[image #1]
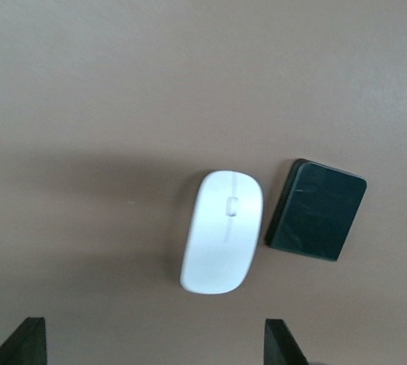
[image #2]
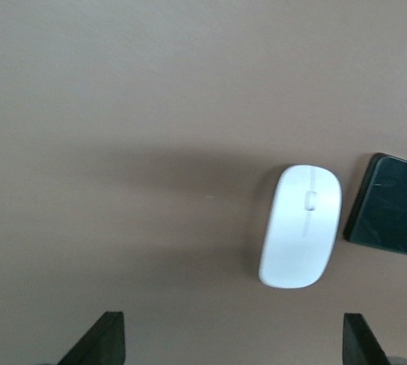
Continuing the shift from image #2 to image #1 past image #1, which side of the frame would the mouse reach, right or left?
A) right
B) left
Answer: B) left
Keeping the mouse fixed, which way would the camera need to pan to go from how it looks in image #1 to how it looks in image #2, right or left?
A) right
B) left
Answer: B) left
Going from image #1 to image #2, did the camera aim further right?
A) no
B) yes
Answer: A) no
